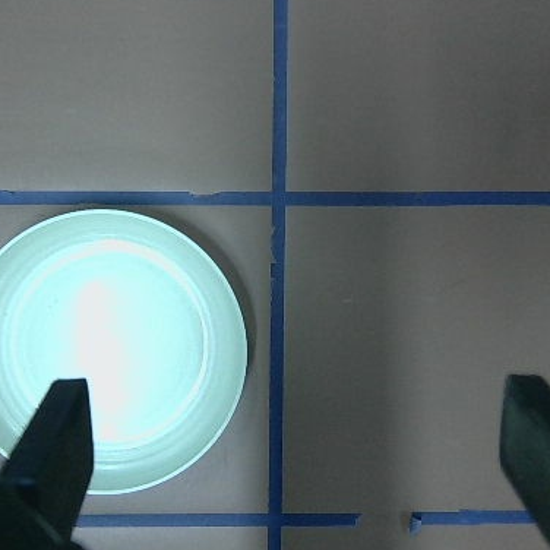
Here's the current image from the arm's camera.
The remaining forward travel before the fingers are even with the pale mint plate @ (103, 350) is 30.8 cm.
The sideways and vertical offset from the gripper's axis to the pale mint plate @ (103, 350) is 12.0 cm to the left and 11.1 cm down.
